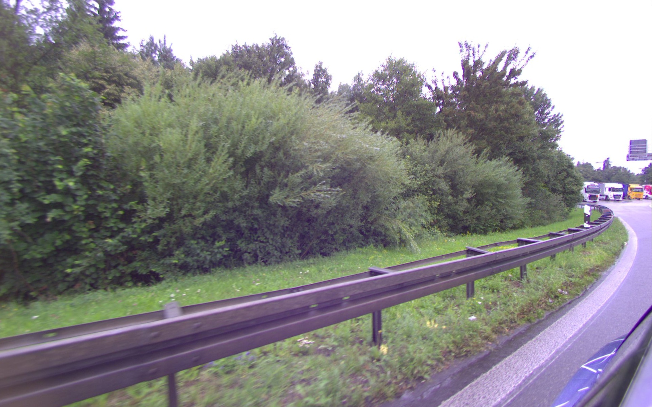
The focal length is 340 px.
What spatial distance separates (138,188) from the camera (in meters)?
7.06

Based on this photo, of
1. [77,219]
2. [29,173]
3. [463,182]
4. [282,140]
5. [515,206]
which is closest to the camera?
[29,173]

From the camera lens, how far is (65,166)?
19.8 ft

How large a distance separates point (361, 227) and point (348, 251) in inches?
58.1

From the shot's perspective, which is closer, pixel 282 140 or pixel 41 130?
pixel 41 130

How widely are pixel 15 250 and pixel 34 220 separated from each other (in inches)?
24.6

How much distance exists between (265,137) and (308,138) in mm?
1055

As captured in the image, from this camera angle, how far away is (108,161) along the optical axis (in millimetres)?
7395

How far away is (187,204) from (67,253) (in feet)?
7.31

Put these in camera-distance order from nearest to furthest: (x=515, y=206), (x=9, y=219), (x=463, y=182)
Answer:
(x=9, y=219) → (x=463, y=182) → (x=515, y=206)

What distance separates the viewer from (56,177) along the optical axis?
5.64 meters

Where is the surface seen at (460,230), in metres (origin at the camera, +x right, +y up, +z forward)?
(6.79, -1.43, 16.47)

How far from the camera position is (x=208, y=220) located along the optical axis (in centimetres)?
767

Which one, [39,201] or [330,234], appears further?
[330,234]

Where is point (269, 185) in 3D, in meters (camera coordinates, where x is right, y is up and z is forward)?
(-1.30, 0.34, 8.42)

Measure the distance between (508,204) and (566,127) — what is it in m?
18.7

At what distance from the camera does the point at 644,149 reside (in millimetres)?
38987

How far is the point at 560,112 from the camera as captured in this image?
98.2 ft

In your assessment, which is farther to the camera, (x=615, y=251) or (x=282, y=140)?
(x=615, y=251)

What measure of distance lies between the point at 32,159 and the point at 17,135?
0.47 metres

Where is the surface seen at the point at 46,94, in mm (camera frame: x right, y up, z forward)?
(-4538, 1665, 5559)

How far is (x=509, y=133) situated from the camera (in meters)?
21.0

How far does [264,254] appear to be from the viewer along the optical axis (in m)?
8.26
